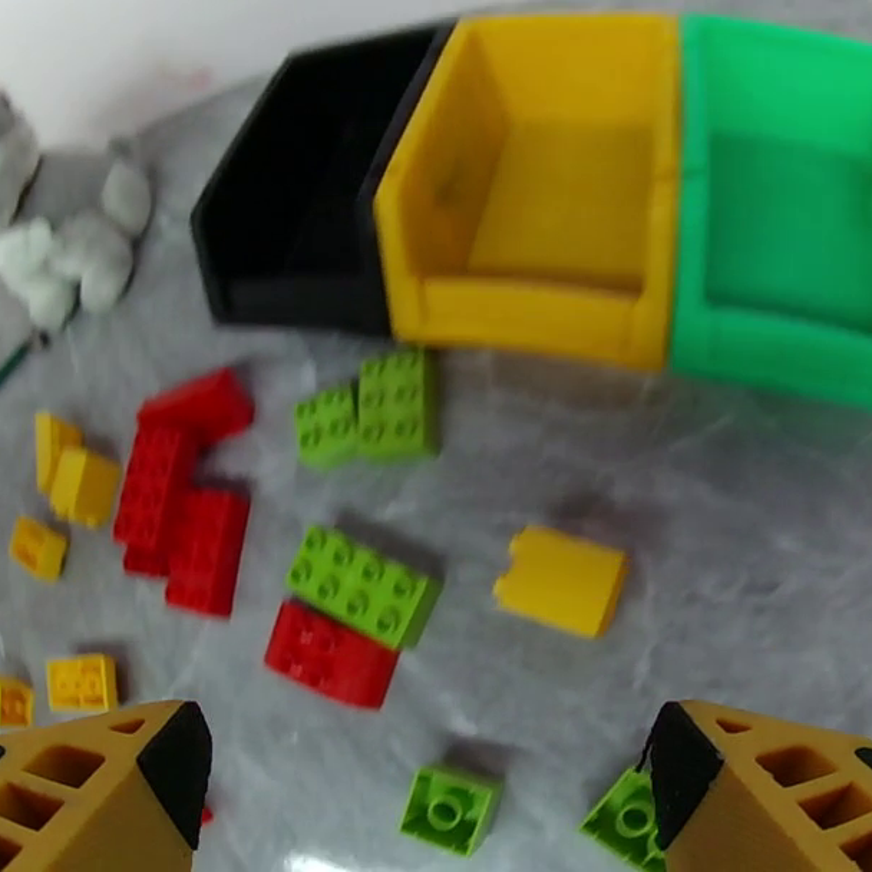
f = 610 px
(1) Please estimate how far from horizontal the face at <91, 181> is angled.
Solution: 87°
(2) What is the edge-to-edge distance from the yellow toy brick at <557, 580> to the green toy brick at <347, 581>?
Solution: 1.3 inches
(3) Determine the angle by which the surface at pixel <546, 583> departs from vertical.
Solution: 89°
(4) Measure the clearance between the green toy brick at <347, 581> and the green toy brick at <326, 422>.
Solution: 1.4 inches
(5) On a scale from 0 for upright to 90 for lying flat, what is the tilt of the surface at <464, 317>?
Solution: 52°
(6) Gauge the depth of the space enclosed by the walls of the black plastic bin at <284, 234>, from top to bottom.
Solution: 3.0 inches
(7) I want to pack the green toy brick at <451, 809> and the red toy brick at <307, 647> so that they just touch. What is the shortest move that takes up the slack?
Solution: 1.5 inches
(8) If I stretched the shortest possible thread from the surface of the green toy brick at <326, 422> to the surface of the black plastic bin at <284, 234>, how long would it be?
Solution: 1.0 inches
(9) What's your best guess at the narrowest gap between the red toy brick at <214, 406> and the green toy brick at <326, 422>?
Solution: 1.5 inches
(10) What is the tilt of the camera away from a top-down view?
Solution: 29°
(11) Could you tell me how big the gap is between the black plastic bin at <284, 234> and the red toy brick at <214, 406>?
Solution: 1.1 inches
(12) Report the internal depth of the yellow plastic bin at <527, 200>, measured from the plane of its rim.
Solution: 3.0 inches
